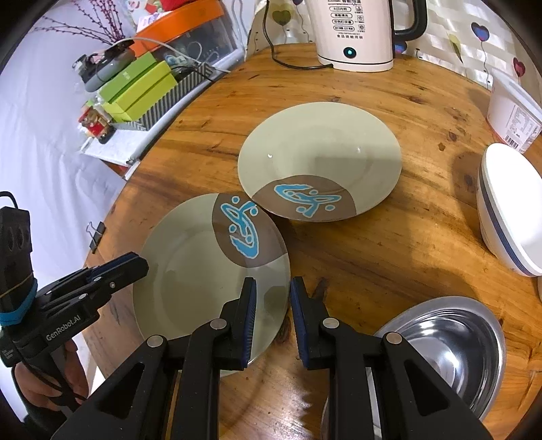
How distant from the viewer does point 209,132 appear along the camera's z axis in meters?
0.262

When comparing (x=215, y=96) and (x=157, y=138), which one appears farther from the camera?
(x=157, y=138)

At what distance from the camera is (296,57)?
0.318m

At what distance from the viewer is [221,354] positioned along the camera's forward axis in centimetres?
6.4

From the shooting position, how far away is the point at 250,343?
0.077 meters

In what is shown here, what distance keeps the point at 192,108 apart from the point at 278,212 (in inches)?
12.20

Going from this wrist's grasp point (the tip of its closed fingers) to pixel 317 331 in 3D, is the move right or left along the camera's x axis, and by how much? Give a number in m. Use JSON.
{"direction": "right", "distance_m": 0.017}

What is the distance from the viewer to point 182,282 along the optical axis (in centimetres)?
16.4

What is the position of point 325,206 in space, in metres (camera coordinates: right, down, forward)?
(0.040, -0.017, 0.149)

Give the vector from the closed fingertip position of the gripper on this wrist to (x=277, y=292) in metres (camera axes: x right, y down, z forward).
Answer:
(0.003, 0.003, -0.003)

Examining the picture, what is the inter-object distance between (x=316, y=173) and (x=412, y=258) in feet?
0.347

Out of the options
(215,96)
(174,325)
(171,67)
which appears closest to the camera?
(174,325)

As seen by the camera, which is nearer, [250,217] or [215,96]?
[250,217]

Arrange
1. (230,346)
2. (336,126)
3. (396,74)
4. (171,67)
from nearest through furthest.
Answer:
(230,346), (336,126), (396,74), (171,67)

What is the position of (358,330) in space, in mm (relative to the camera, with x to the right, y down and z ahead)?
(61, 69, 123)

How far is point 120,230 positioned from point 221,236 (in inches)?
7.54

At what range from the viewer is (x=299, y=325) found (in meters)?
0.083

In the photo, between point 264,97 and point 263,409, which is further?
point 264,97

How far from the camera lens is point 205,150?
0.246 meters

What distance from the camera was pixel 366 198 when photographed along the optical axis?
0.463 feet

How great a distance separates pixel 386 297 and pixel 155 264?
19.8 centimetres

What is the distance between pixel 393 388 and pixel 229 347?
0.059 m

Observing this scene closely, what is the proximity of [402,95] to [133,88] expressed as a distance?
0.502 meters

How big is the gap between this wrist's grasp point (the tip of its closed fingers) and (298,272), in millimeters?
31

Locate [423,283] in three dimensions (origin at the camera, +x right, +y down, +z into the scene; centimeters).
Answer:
(11.3, 3.9, 12.1)

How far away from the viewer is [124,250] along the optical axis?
0.223 metres

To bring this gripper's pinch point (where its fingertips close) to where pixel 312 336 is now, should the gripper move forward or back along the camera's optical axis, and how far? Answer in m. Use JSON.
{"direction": "back", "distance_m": 0.058}
